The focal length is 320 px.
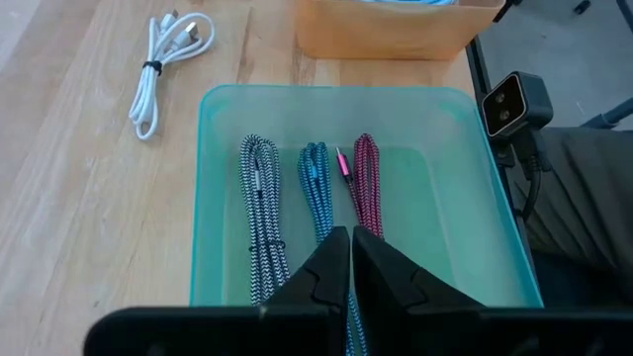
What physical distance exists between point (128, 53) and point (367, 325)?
31.3cm

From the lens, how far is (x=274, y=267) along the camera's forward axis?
0.704 feet

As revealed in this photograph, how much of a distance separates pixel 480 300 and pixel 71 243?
0.955 ft

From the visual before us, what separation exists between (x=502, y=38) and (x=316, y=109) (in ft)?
6.172

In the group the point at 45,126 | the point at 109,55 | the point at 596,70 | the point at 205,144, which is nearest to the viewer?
the point at 205,144

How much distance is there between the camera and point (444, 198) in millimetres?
268

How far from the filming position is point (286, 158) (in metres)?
0.261

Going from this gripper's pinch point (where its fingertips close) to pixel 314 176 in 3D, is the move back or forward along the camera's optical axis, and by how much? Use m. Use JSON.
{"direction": "forward", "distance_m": 0.138}

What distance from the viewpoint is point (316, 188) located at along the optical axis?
24.5 cm

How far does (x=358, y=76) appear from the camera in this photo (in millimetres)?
312

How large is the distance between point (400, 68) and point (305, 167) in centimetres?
15.7

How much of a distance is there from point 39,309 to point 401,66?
349 mm

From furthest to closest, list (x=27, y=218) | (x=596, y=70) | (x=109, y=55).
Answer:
(x=596, y=70) > (x=109, y=55) > (x=27, y=218)

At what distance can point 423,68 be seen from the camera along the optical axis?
1.078 ft

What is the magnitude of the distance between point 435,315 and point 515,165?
0.280 metres

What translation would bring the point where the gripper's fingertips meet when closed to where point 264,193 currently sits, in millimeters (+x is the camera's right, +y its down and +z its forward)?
(-50, -10, 123)

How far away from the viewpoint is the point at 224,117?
0.226m

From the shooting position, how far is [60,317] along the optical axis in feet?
0.651

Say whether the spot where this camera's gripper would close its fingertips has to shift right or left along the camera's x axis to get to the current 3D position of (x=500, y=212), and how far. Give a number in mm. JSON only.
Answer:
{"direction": "right", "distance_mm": 117}

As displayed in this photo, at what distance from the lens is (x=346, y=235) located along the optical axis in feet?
0.322

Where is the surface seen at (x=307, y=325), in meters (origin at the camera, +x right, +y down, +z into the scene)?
(-0.001, 0.016, 0.035)

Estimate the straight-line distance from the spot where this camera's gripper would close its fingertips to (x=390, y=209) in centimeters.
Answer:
15.6

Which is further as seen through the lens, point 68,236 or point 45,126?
point 45,126

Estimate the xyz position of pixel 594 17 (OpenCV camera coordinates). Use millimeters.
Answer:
(1647, -979, 1897)

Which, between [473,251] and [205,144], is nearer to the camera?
[205,144]

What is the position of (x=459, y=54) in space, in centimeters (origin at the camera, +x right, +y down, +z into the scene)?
(15.1, -13.6, 34.2)
